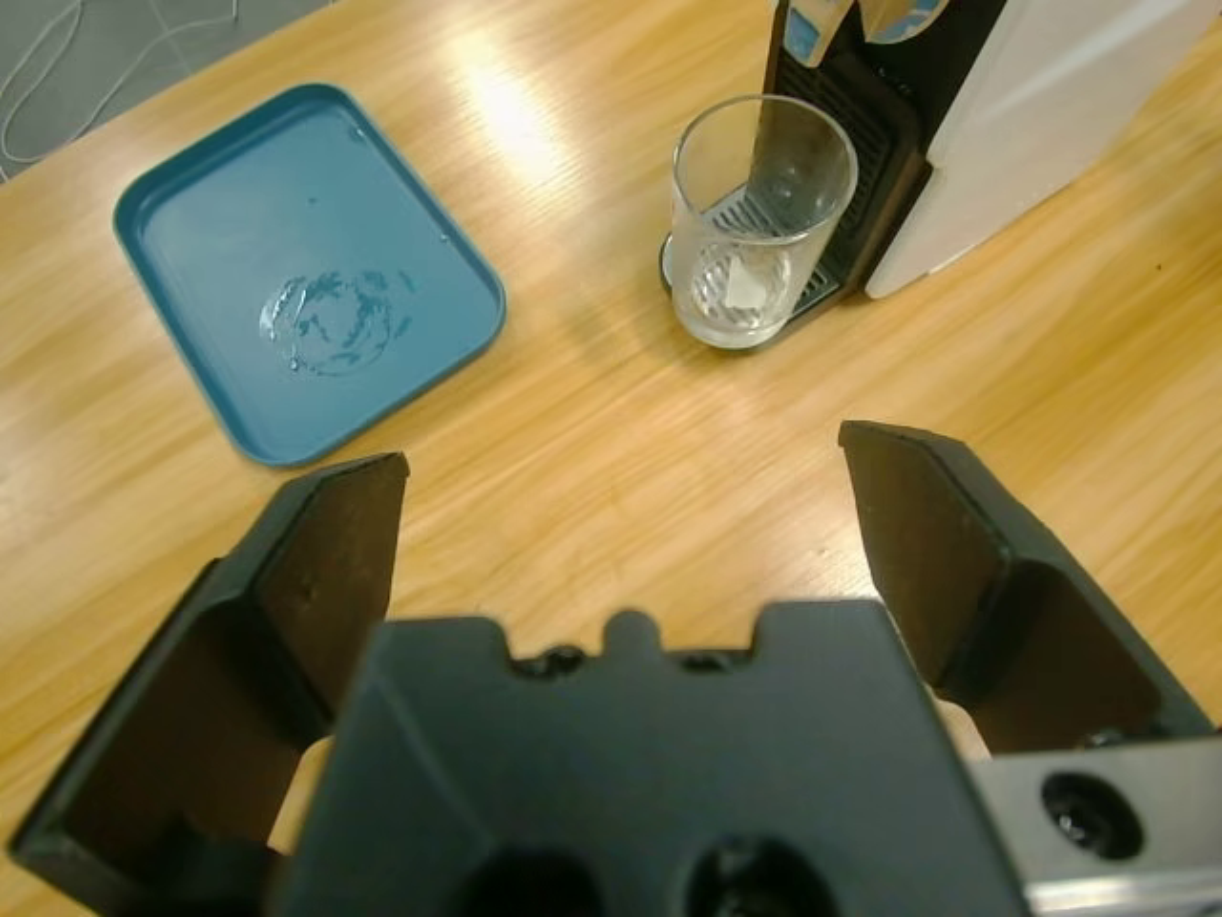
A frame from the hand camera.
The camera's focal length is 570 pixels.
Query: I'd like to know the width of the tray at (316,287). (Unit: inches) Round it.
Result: 7in.
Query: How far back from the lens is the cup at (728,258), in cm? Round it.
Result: 23cm.
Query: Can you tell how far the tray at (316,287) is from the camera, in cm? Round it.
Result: 34cm.
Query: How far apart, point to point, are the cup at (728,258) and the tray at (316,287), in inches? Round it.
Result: 10in.
